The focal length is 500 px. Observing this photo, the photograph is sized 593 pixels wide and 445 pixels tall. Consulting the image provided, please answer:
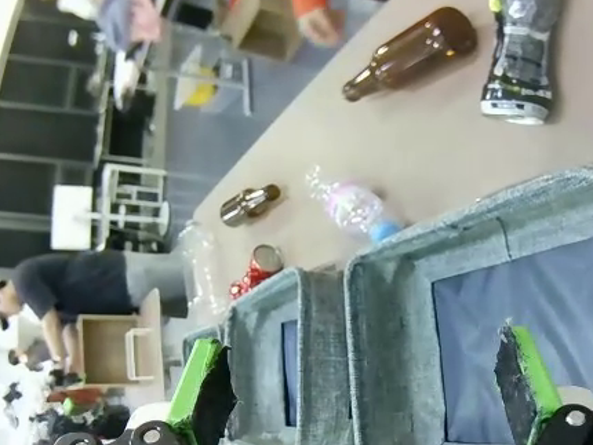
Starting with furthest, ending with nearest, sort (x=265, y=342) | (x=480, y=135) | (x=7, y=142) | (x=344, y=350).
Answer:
(x=7, y=142) → (x=265, y=342) → (x=344, y=350) → (x=480, y=135)

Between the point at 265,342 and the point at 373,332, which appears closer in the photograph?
the point at 373,332

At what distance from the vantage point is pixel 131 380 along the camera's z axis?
2369 mm

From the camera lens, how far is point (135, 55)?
275.3 cm

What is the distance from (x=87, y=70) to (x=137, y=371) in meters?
4.68

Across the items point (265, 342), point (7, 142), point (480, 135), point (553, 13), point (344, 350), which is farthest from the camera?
point (7, 142)

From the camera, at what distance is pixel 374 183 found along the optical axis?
599 millimetres

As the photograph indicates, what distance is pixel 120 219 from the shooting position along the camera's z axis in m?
5.22

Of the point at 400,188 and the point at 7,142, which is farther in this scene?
the point at 7,142

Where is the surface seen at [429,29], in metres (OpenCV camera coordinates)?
(0.126, -0.188, 0.451)

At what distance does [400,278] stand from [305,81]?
8.033 ft

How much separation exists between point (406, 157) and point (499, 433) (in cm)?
30.8

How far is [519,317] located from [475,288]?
56mm

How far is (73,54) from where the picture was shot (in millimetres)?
5670

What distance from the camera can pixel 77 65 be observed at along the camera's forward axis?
18.656 ft

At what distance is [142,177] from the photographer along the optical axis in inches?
220.27

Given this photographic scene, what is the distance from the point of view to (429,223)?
15.33 inches

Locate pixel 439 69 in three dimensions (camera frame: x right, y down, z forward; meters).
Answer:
(0.150, -0.165, 0.506)

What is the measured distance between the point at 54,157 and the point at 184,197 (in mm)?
1794

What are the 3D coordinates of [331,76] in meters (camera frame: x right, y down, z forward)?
(0.049, -0.215, 0.715)

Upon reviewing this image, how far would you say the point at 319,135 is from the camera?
730 millimetres

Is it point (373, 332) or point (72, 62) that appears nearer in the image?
point (373, 332)

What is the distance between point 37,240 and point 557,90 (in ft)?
18.43
